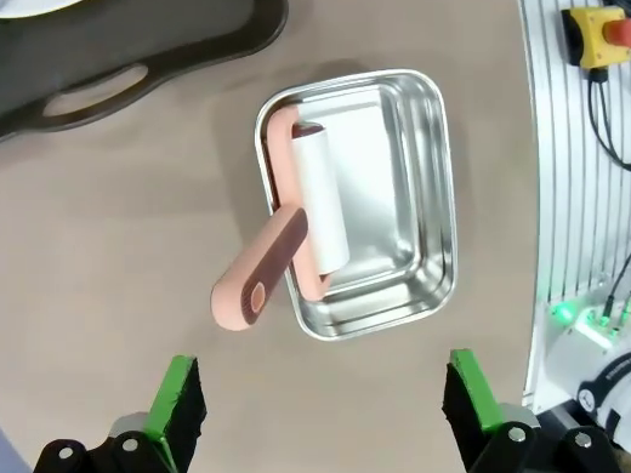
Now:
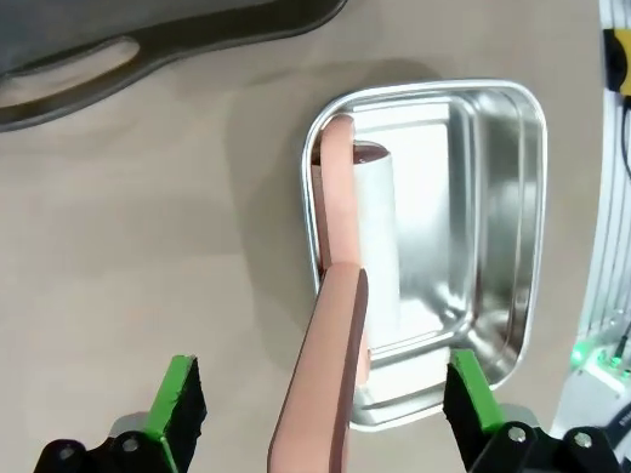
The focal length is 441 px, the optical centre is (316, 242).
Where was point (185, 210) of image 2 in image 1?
[188, 180]
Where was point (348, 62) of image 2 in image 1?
[297, 67]
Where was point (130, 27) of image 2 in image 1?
[141, 55]
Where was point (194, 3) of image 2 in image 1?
[184, 36]
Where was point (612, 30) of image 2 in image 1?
[569, 10]
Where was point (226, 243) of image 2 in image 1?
[218, 202]
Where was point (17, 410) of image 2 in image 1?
[65, 343]
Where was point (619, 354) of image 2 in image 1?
[607, 314]
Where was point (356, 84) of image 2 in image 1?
[304, 82]
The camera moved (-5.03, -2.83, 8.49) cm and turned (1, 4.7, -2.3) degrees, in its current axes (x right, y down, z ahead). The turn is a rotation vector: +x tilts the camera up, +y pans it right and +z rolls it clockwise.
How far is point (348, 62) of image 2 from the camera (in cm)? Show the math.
In image 1: (297, 67)
Lens distortion: too large to triangulate
Depth by eye ≈ 21.8 cm
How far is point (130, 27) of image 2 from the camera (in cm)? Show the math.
In image 1: (141, 55)
Lens distortion: too large to triangulate
Depth by eye ≈ 18.3 cm
